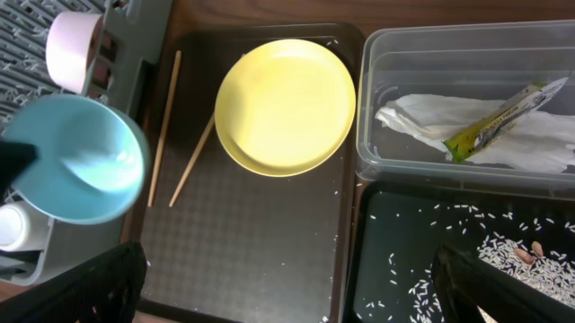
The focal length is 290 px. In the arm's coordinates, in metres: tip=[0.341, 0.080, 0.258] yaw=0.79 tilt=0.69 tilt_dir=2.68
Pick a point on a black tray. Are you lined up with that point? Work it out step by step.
Black tray: pixel (402, 236)
Where the gripper would land if lowered vertically: (341, 238)
Offset right in the picture ≈ 0.068 m
Offset up in the picture ≈ 0.003 m
Picture right, in the arm's axes = (cos(yaw), sin(yaw)) = (cos(0.79), sin(0.79)) = (0.704, 0.710)
Picture up, in the arm's axes = (-sin(yaw), cos(yaw)) = (-0.710, 0.704)
Move = offset right × picture right + offset up × picture up = 0.068 × (0.704, 0.710) + 0.003 × (-0.710, 0.704) = (0.046, 0.050) m
Target = tip + move = (0.341, 0.080) + (0.046, 0.050) = (0.387, 0.130) m
Length of the move = √(0.046² + 0.050²) = 0.068 m
Lined up (within 0.02 m)? 0.068 ≥ 0.02, so no
